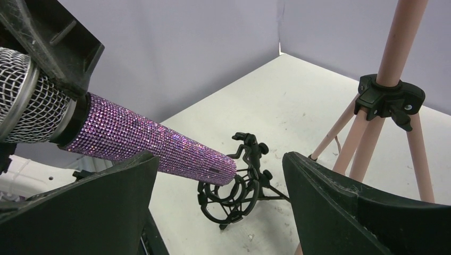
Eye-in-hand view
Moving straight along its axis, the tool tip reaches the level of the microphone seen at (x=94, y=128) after 8 mm.
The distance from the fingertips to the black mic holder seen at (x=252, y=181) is 225 mm.
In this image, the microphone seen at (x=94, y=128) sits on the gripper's left.
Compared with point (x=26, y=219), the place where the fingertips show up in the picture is higher.
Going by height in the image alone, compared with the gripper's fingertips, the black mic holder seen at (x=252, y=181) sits lower.
